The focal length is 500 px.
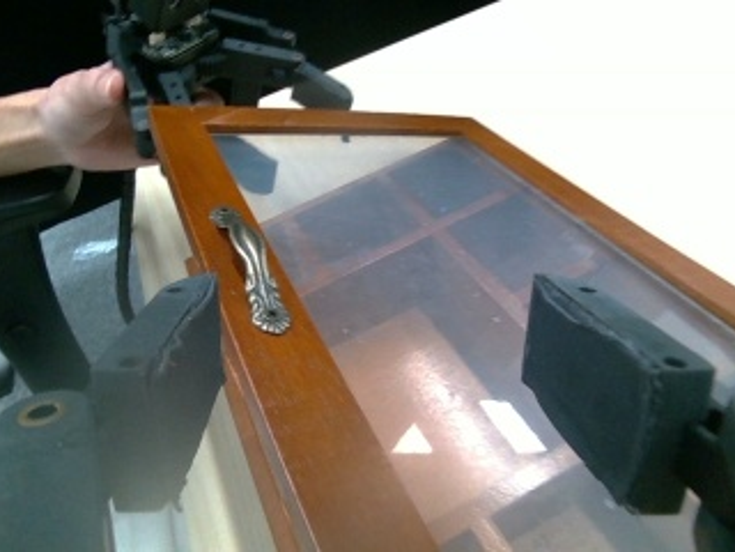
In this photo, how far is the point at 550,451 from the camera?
0.156 meters

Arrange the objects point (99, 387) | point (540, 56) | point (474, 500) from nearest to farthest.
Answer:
point (99, 387), point (474, 500), point (540, 56)

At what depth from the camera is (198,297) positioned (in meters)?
0.088

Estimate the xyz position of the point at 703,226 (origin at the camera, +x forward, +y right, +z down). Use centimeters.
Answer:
(30.7, 19.7, -2.9)

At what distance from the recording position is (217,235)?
17.9cm

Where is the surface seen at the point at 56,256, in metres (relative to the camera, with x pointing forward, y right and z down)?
(1.616, -1.058, -0.067)

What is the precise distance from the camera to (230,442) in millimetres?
257

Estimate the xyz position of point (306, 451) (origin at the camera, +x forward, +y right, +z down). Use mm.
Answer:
(106, -13, 37)

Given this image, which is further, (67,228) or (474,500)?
(67,228)

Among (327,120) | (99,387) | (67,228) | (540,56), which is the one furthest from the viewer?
(67,228)

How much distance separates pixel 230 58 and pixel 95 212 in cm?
173.8

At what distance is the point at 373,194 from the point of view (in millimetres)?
247

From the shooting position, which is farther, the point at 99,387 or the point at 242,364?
the point at 242,364

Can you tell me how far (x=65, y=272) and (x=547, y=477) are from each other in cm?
173.9

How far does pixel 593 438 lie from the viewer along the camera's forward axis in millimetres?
84

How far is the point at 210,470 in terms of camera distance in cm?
25.1

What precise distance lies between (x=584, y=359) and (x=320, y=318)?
4.22 inches

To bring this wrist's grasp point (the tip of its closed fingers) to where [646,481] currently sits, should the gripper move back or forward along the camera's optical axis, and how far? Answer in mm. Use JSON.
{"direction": "back", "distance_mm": 38}

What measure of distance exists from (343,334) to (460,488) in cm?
6.5

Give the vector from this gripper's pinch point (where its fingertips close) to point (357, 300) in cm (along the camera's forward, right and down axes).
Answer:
(7.7, -0.4, 0.3)

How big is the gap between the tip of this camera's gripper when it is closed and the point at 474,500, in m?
0.060

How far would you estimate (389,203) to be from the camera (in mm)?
243

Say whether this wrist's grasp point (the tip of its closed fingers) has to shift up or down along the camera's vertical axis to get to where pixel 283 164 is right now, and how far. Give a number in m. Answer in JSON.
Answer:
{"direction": "up", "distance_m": 0.062}

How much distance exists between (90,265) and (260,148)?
154.4cm

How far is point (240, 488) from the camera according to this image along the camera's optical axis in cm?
24.1

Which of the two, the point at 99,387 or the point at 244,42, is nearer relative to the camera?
the point at 99,387

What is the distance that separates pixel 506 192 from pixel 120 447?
0.807 ft
